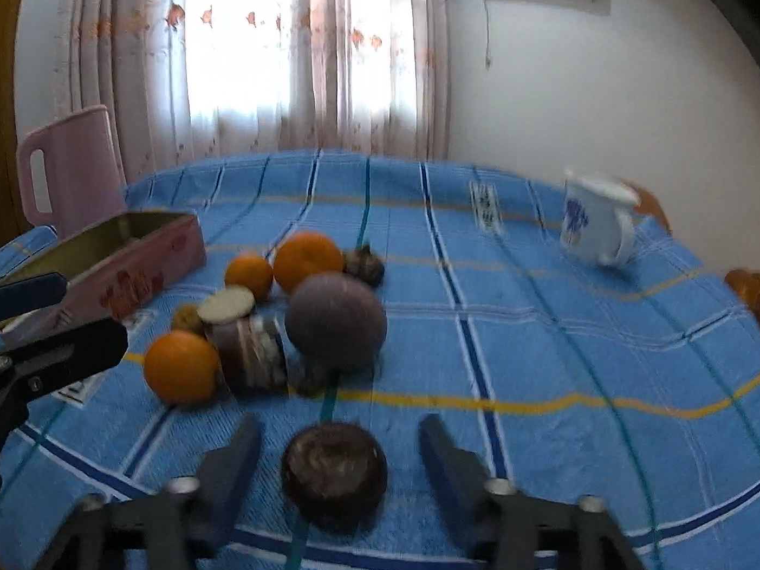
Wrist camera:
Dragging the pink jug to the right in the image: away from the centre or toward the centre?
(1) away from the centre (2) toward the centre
2
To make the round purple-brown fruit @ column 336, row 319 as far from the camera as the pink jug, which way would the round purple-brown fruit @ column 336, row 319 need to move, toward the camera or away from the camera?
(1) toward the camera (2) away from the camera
2
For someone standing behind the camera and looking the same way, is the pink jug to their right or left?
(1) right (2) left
2
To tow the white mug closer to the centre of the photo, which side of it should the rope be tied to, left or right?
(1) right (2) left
2
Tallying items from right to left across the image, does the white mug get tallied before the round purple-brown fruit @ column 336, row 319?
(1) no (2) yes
2
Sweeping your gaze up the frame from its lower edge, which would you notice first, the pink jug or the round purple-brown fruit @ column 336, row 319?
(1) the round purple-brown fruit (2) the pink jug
1
